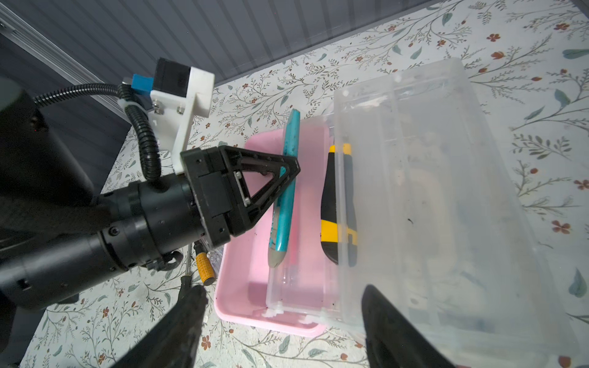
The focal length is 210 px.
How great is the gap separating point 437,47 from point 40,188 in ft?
1.763

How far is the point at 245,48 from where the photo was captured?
1.903 ft

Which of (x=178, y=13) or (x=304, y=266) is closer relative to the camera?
(x=304, y=266)

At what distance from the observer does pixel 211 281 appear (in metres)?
0.353

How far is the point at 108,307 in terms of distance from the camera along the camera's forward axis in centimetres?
43.9

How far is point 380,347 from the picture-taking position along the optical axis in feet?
0.260

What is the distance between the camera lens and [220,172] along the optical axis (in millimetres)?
145

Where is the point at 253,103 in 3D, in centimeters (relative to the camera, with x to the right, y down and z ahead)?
(-7.9, -18.2, 52.8)

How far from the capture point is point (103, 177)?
2.338 feet

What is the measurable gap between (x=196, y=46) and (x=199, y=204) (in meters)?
0.610

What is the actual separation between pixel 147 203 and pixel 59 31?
788mm

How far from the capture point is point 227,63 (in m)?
0.623

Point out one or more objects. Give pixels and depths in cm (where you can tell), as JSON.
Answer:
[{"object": "black-and-yellow knife", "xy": [331, 207]}, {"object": "teal utility knife", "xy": [284, 215], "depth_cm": 21.3}]

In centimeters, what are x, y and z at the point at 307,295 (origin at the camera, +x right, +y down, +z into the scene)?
(3.3, 15.3, 29.0)

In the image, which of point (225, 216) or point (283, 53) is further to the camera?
point (283, 53)

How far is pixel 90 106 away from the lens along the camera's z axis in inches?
27.67

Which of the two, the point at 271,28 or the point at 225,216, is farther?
the point at 271,28

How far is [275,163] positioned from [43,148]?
14.6 cm
